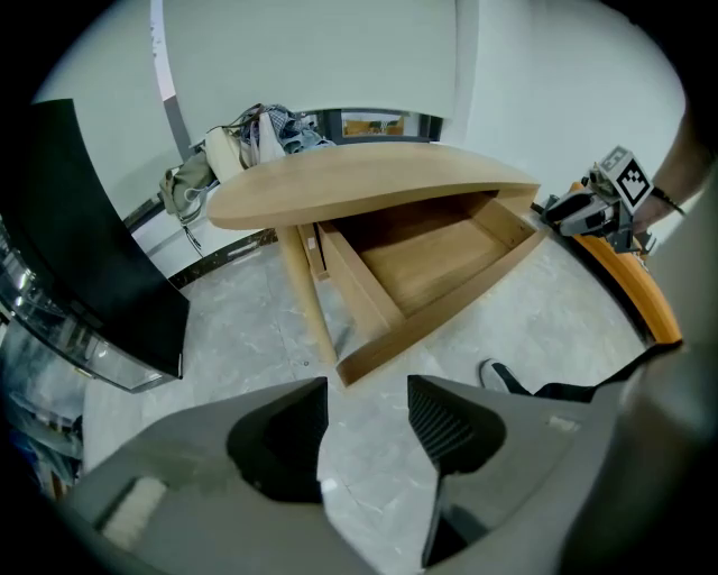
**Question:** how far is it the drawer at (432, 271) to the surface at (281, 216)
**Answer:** Around 7.8 inches.

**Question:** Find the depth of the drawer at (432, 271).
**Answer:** Around 9.0 inches.

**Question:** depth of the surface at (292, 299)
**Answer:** Around 25.1 inches.

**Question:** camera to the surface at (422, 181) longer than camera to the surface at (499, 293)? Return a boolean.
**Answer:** False

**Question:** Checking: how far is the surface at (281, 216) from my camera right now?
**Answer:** Around 5.3 inches.

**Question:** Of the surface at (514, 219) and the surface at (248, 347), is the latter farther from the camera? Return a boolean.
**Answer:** True

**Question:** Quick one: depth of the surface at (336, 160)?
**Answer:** Around 10.6 inches.

